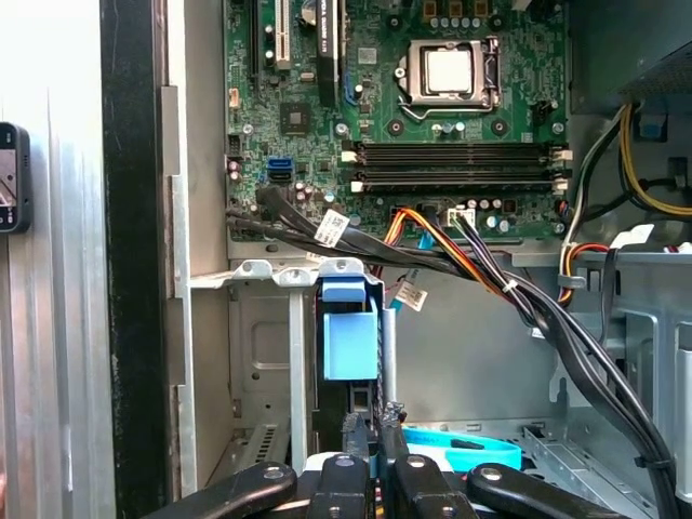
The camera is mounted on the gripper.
Kindly provide the distance between the drive cage at 270,277 and the point at 22,132. No need to be exact. approx 27 centimetres
Kindly provide the distance between the point at 487,218 and the point at 582,397. No need to be exact. approx 13 centimetres
Kindly provide the distance between the point at 488,364 and the point at 580,336. No need to be exact. approx 11 centimetres
Kindly provide the distance between the point at 3,248 and the point at 397,309. No need to be exact. approx 29 centimetres
Estimate how far from the lens the point at 580,336 is. No need to be exact. That's 24 centimetres.
